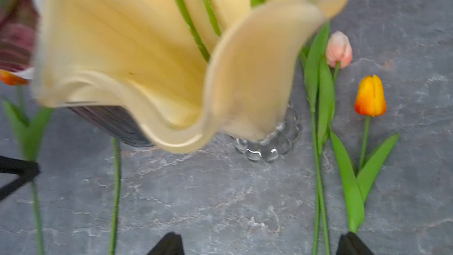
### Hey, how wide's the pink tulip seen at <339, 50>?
32mm

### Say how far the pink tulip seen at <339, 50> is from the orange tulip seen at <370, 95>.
66mm

